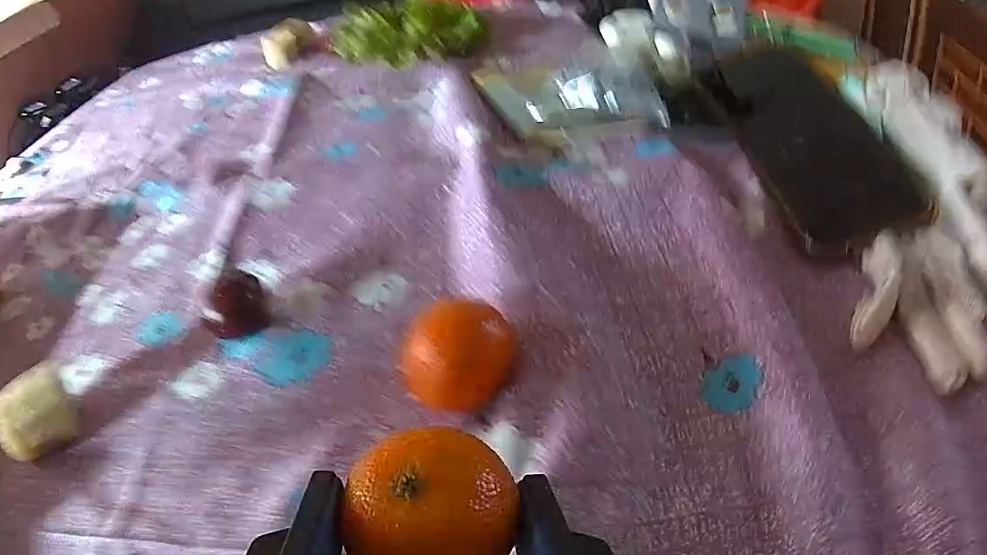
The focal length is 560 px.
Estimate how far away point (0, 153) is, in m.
1.057
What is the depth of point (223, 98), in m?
0.429
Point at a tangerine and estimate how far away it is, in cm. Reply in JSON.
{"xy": [429, 518], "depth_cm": 9.8}
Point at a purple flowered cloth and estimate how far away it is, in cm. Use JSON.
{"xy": [702, 415], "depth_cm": 15.6}
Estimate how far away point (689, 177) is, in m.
0.229
